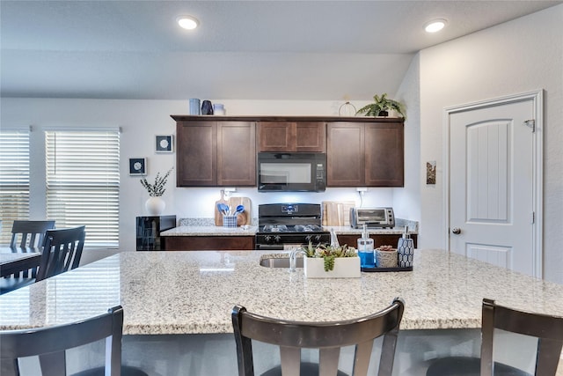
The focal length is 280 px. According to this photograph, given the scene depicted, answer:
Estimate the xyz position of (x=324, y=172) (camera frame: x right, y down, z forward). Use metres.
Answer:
(0.50, -0.18, 3.20)

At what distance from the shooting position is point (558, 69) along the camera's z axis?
2.18 metres

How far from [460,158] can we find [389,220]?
0.96m

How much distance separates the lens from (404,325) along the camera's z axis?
85cm

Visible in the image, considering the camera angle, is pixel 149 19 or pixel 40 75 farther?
pixel 40 75

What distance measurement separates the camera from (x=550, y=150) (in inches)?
87.2

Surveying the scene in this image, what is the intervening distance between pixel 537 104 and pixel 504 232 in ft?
3.59

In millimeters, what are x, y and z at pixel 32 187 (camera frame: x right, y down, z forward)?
(-3125, -11, 3451)

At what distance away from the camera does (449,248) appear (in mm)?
2703

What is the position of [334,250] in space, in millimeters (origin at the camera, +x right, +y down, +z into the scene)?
(260, 306, 1348)

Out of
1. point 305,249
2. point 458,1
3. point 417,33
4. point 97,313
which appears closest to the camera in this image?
point 97,313

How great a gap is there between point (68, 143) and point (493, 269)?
4.42 m

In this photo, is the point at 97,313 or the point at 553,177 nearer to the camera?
the point at 97,313

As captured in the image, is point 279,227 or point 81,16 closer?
point 81,16

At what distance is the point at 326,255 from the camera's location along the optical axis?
1317mm

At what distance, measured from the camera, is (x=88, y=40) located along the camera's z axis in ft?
8.81

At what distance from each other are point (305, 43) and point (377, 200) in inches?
81.6

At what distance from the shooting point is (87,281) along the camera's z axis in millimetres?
1240

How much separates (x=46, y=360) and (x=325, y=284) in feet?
3.05

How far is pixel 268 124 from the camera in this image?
3215mm

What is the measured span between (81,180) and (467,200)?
14.5 ft

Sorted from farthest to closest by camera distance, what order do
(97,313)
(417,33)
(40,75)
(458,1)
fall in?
(40,75), (417,33), (458,1), (97,313)

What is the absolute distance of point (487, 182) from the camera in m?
2.52
